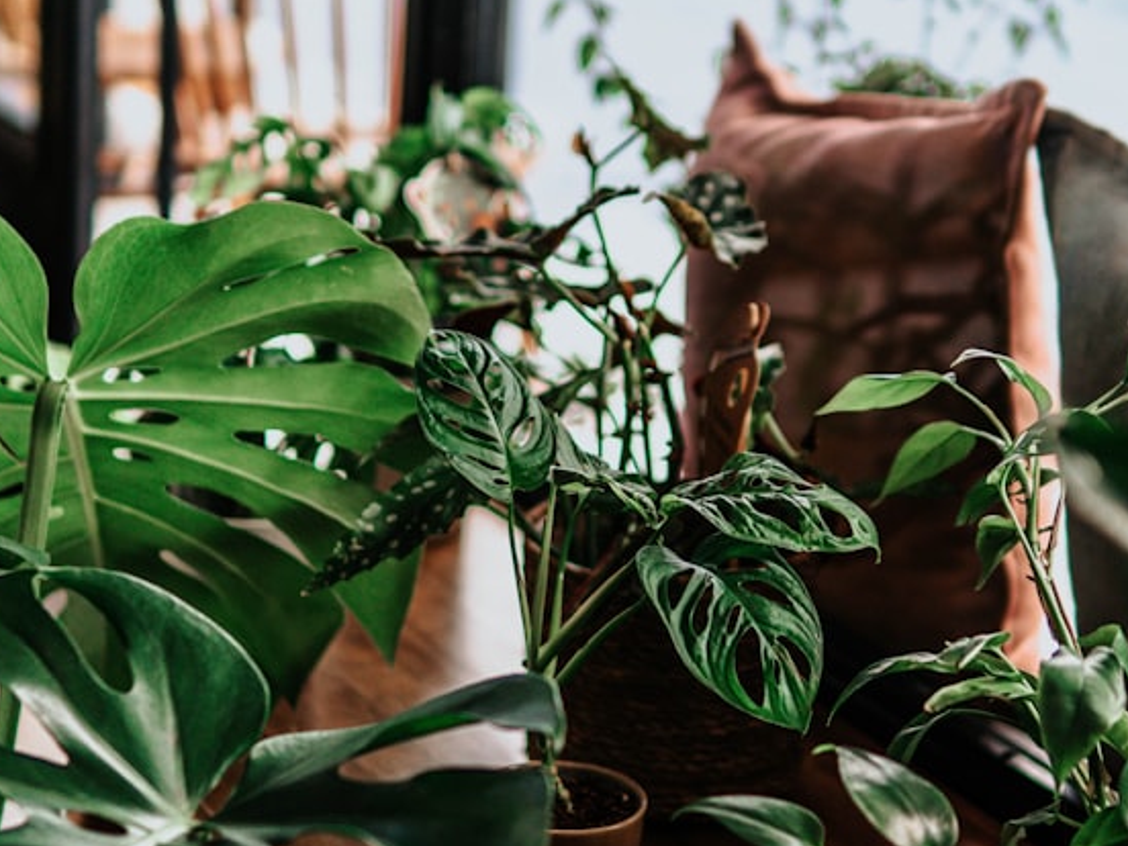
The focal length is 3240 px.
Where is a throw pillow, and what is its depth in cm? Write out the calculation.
Location: (887, 301)
Opposite edges: (851, 92), (930, 644)
Apparent size = sqrt((930 - 851)^2 + (644 - 92)^2) = 558 px
Actual size ≈ 36.5 cm
Depth = focal length * actual size / apparent size = 3240 * 36.5 / 558 = 211.9 cm
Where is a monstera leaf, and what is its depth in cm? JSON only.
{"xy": [139, 397], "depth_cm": 186.8}
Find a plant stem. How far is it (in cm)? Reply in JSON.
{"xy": [31, 538], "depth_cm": 166.4}
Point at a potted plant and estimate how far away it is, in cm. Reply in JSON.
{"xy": [616, 475], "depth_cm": 171.9}
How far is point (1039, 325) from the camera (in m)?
2.08
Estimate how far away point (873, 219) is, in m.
2.12
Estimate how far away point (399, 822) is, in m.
1.33
